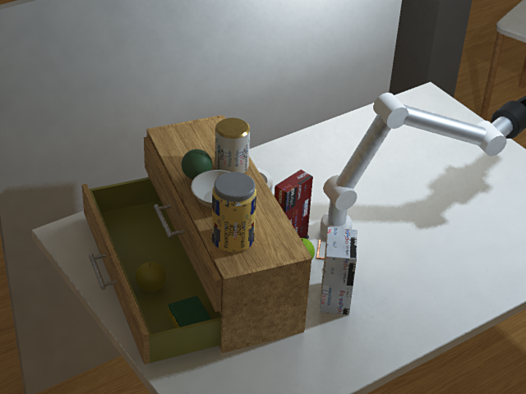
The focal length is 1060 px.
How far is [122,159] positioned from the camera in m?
2.737

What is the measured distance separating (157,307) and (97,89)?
609 mm

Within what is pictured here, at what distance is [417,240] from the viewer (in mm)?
2479

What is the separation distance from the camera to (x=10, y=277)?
2.735 metres

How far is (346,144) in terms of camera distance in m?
2.767

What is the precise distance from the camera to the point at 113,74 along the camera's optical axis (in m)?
2.564

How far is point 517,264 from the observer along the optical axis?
7.972 ft

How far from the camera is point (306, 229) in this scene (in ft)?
8.082

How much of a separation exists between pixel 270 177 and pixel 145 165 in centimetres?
31.2

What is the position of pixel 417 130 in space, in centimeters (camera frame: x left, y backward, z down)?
(-41.2, -282.8, -17.7)

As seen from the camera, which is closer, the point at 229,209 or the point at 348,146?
the point at 229,209

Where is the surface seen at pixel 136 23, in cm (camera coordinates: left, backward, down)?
(30.2, -251.8, -41.4)

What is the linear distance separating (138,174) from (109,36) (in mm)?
442

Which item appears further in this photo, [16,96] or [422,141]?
[422,141]

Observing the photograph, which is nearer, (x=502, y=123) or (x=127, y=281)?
(x=127, y=281)

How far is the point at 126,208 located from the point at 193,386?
1.841ft

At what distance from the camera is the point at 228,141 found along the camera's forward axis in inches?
87.90
